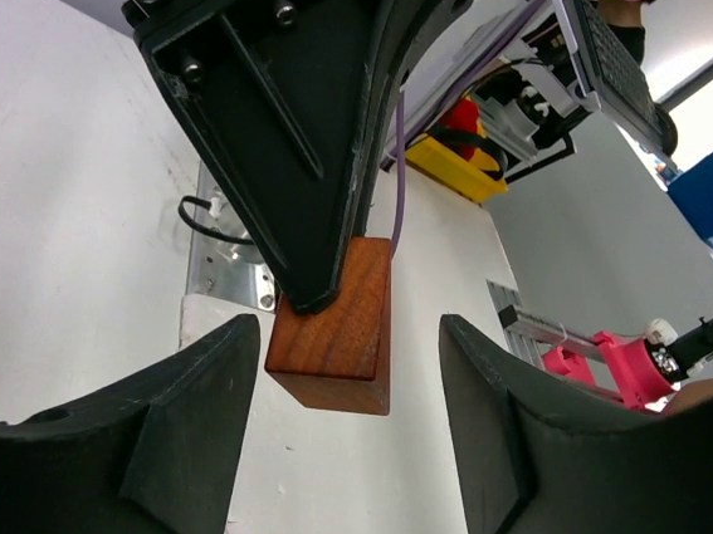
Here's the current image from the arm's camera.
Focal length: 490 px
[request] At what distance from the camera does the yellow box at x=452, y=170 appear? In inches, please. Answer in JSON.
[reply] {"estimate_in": 37.6}
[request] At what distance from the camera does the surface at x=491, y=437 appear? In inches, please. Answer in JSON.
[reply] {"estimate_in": 3.4}
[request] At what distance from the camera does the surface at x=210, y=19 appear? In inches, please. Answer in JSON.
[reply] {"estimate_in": 5.4}
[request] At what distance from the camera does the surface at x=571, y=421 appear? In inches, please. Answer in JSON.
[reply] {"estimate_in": 2.6}
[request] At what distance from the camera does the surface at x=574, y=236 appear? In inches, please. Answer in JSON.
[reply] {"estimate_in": 93.5}
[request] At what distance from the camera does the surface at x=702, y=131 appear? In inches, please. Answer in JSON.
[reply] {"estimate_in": 103.0}
